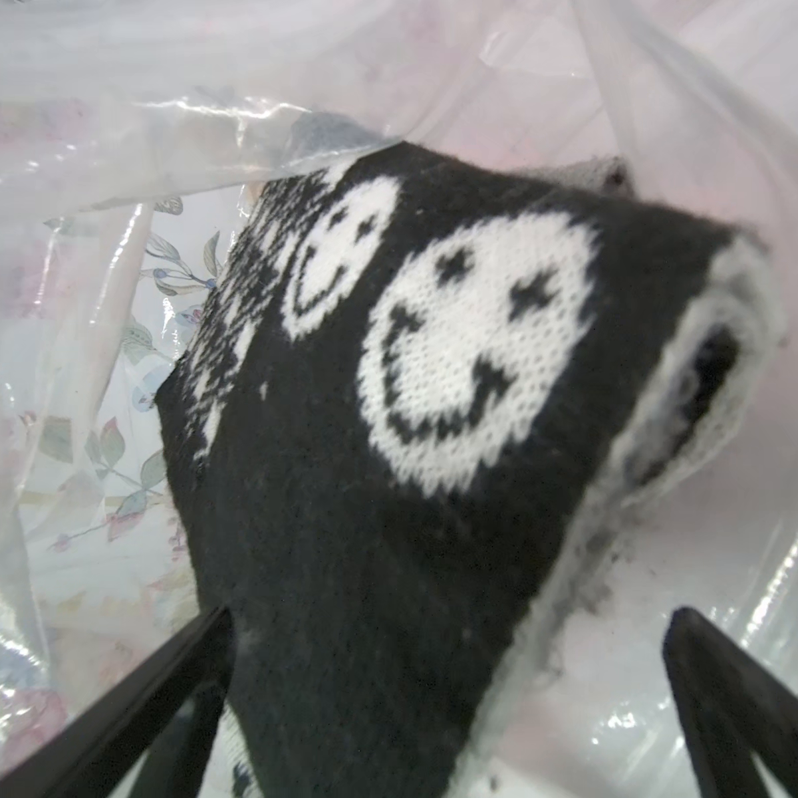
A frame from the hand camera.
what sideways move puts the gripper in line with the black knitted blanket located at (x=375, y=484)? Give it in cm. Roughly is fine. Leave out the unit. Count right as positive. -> -2
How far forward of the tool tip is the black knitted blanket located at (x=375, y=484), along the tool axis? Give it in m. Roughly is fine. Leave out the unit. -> 0.02
